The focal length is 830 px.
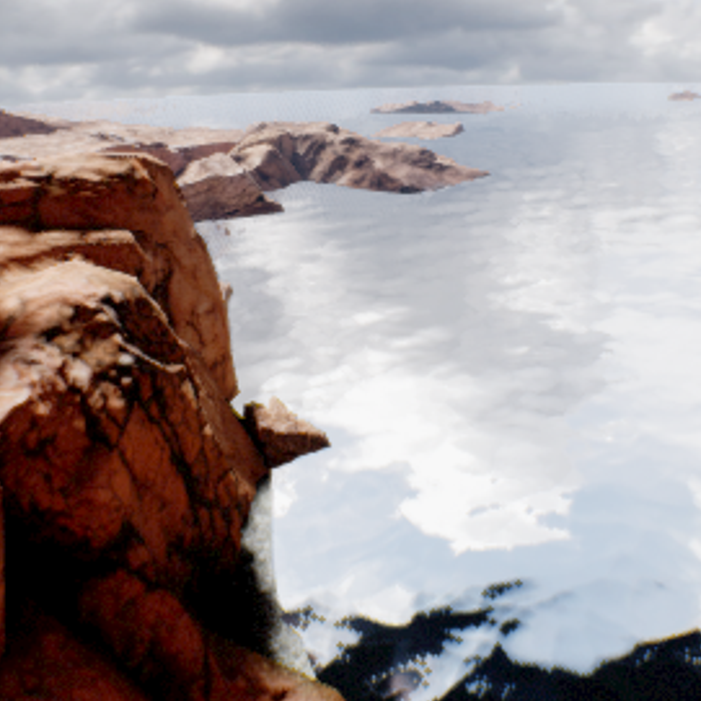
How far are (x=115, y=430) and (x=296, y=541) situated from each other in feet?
53.0

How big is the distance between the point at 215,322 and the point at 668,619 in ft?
117

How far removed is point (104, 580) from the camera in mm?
34852

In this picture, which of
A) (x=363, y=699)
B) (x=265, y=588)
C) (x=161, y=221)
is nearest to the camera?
(x=363, y=699)

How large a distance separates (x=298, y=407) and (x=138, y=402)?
91.2ft

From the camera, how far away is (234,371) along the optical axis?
223ft

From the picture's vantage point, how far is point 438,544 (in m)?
48.3

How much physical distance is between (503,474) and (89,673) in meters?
30.4

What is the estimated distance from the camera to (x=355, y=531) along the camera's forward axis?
49.6m

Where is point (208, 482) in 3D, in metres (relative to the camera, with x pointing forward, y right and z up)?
(43.32, -7.20, -6.23)

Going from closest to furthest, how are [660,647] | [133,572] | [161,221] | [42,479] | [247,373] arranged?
[42,479] → [133,572] → [660,647] → [161,221] → [247,373]

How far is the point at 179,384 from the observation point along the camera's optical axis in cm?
4126

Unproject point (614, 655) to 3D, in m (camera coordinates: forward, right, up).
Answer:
(40.36, 11.57, -12.97)

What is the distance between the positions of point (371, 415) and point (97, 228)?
79.2 feet

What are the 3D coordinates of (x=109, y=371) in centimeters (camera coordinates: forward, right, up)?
(3716, -1069, -70)

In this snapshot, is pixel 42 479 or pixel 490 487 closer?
pixel 42 479

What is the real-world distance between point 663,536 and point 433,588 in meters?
13.6

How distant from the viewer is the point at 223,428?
54208 millimetres

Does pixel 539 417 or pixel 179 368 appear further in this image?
pixel 539 417

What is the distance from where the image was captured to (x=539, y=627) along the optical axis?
4216 cm

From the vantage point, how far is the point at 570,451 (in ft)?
190

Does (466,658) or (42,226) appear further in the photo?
(42,226)

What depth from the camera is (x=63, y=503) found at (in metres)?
33.2
